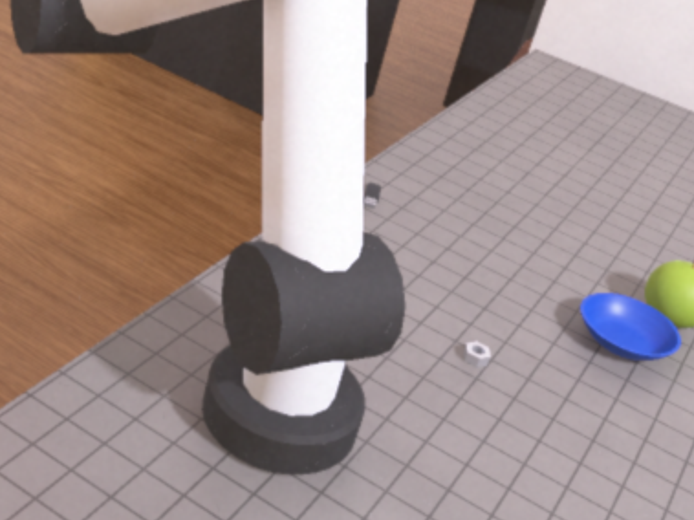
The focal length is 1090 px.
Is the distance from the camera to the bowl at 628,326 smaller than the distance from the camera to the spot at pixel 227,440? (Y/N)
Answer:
N
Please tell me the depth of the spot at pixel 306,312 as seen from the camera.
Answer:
Its depth is about 68.8 cm.
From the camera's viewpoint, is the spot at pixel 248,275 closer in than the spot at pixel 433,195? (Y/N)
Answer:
Y
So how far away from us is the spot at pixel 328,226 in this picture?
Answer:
Looks like 69.8 cm.
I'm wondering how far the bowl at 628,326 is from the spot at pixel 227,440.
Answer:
roughly 43.1 cm
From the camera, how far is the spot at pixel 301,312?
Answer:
68.6 cm from the camera.
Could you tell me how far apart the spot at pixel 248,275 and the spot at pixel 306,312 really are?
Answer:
I get 5.1 cm.
